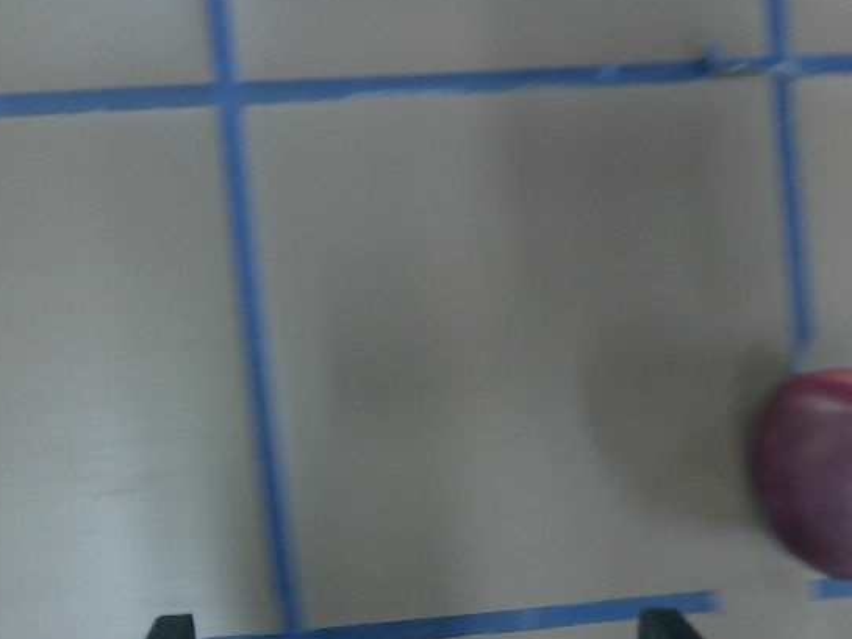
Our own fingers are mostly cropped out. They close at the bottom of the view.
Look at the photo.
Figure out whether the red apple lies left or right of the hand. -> right
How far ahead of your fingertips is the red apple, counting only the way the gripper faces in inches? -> 6.0
